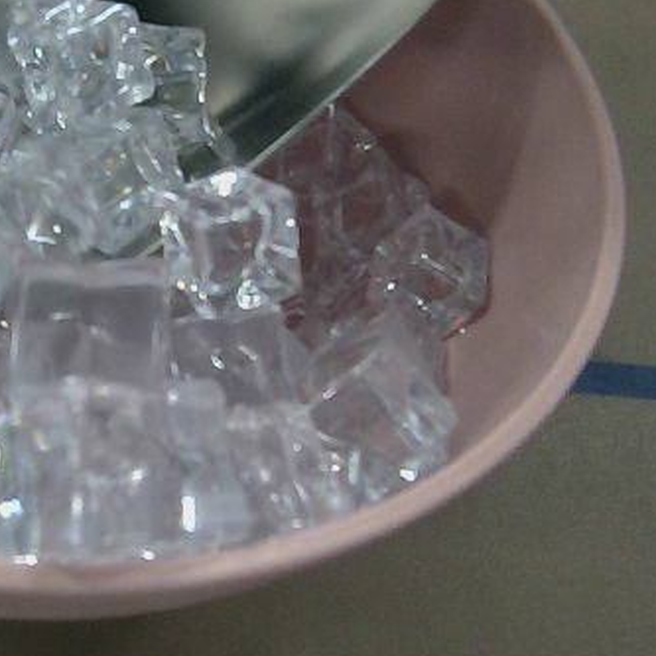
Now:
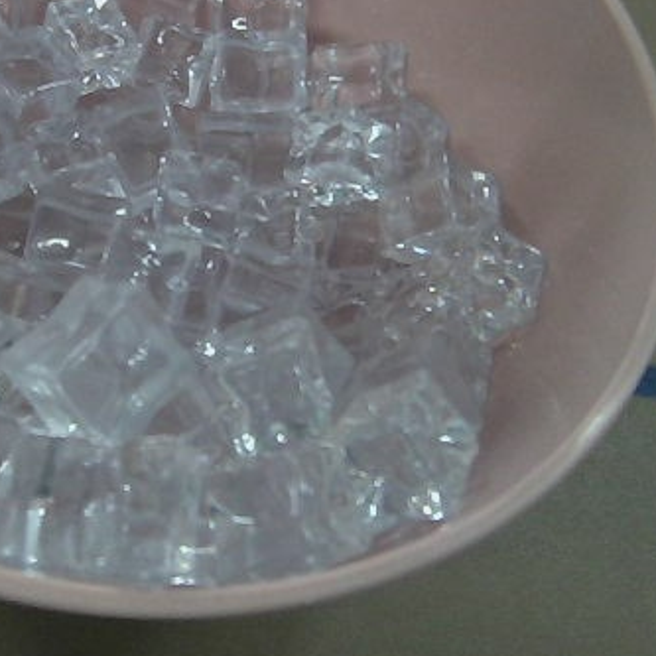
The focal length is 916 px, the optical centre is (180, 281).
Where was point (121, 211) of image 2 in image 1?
moved
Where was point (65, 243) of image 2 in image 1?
moved
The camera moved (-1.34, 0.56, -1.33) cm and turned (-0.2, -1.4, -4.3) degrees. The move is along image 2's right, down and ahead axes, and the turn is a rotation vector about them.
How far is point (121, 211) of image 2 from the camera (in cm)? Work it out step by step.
In image 1: it moved, so can't triangulate
Estimated depth ≈ 19.9 cm
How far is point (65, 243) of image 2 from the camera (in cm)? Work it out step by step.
In image 1: it moved, so can't triangulate
Estimated depth ≈ 19.3 cm
